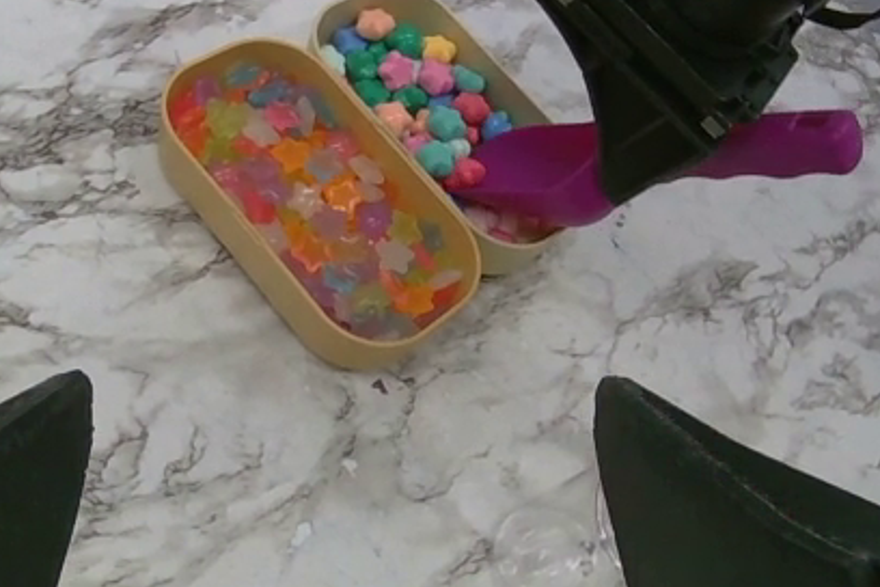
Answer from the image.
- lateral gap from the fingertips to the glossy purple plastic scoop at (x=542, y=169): Right by 9 cm.
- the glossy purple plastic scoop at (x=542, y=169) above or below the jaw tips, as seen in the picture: Above.
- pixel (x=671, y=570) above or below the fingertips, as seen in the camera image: Below.
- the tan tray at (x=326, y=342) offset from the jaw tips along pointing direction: 17 cm.
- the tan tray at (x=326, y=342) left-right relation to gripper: Left.
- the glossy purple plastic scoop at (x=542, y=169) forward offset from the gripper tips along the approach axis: 26 cm.
